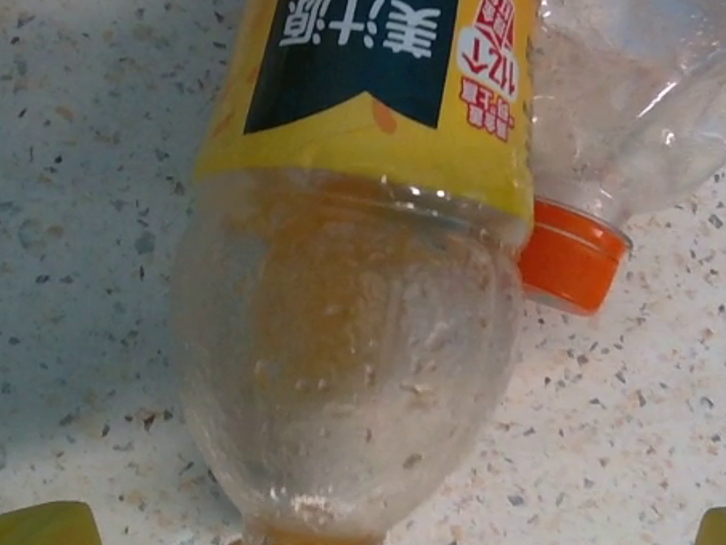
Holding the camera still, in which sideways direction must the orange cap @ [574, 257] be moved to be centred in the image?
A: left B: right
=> A: left
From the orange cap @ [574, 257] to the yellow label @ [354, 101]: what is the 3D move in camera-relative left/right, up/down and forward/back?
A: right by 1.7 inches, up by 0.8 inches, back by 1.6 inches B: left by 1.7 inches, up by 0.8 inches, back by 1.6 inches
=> B: left by 1.7 inches, up by 0.8 inches, back by 1.6 inches
